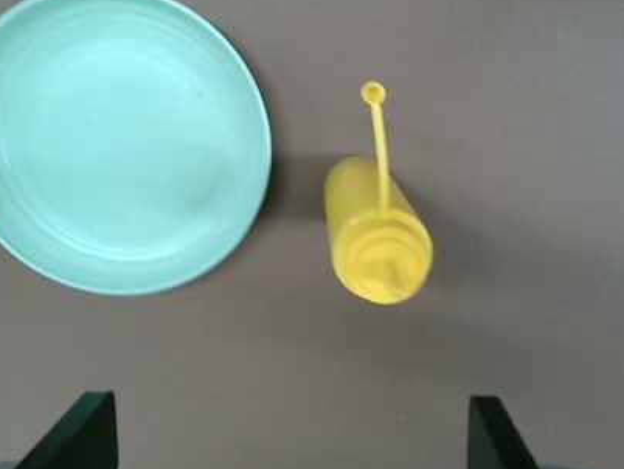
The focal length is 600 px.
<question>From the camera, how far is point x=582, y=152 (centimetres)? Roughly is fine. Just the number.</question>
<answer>42</answer>
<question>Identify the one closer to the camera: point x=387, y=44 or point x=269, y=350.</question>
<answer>point x=387, y=44</answer>
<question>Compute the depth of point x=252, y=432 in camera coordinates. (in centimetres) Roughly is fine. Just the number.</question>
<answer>48</answer>
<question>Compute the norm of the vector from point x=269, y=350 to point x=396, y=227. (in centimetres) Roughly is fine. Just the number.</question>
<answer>22</answer>
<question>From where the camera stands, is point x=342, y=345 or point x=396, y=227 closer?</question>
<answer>point x=396, y=227</answer>
